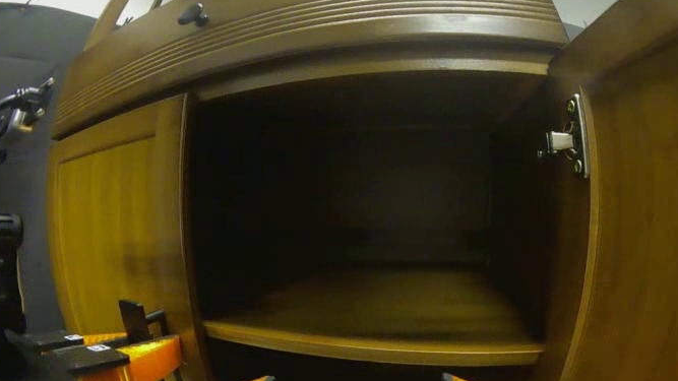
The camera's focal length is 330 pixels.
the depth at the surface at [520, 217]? 280 millimeters.
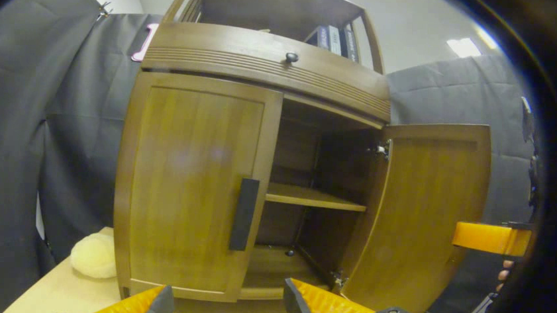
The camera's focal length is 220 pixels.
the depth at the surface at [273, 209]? 742 millimeters.
